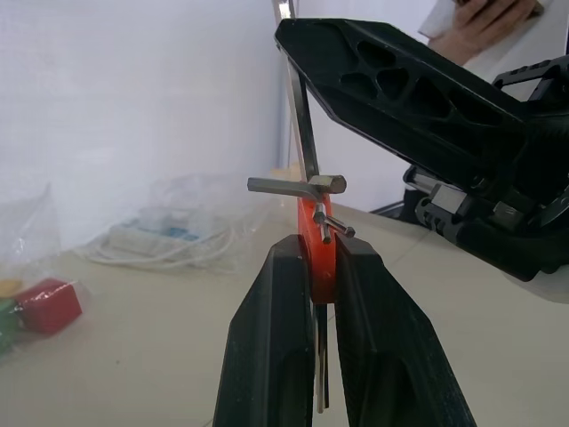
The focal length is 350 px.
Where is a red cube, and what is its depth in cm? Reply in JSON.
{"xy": [50, 306], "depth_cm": 36.3}
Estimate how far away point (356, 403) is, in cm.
6.7
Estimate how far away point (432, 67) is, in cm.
8.2
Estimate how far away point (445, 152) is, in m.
0.086
